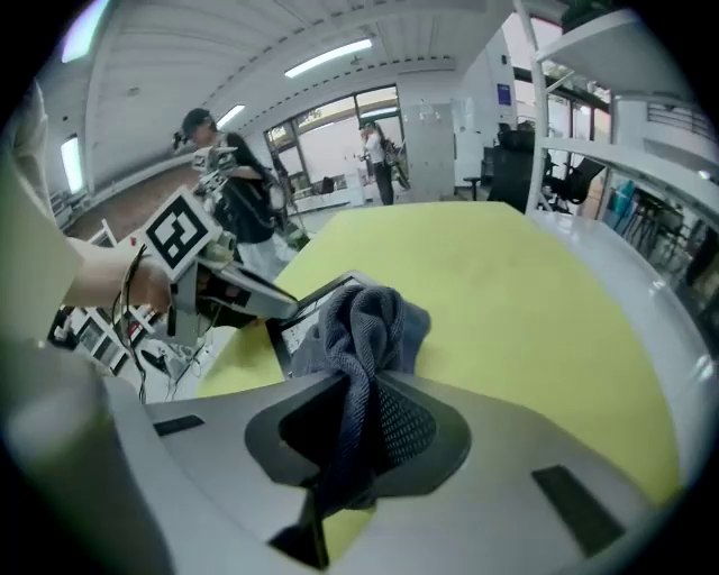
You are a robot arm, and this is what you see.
<question>Give me the range from the camera to the spot at (422, 291).
[A] 231 mm
[B] 155 mm</question>
<answer>A</answer>
<question>Which of the two, the spot at (479, 321) or the spot at (309, 148), is further from the camera?
[A] the spot at (309, 148)
[B] the spot at (479, 321)</question>
<answer>A</answer>
<question>From the camera's viewpoint, is the spot at (227, 386) closer in than the spot at (324, 277)?
[A] No
[B] Yes</question>
<answer>B</answer>
